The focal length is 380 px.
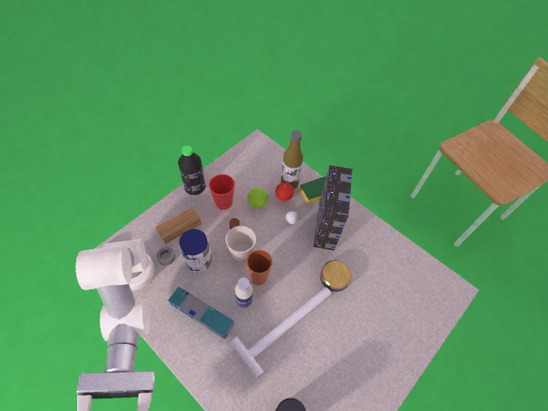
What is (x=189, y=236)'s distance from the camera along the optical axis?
1.01 meters

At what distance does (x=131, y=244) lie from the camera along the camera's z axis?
3.193 feet

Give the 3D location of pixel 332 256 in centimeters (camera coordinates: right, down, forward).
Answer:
(17.3, 15.1, 114.3)

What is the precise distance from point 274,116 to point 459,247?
1471 mm

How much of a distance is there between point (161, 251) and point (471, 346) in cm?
164.2

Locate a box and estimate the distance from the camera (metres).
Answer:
[333,207], 0.992 metres

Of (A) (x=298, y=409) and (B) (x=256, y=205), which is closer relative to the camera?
(A) (x=298, y=409)

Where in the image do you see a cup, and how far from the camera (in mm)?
(258,265), 1082 mm

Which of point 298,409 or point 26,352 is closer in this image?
point 298,409

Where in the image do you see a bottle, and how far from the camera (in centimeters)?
(243, 293), 95.4 centimeters

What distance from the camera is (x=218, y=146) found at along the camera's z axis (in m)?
2.55

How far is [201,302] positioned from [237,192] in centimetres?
39.5

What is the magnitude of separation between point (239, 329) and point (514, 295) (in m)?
1.75

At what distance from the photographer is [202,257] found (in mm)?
1022

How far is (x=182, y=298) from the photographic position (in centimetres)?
100.9

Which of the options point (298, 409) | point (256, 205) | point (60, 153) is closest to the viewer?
point (298, 409)

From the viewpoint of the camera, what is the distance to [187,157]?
1112mm

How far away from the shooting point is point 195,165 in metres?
1.13

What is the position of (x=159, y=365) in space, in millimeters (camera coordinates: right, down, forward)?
(-549, 759, 1786)

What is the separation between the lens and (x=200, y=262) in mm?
1039
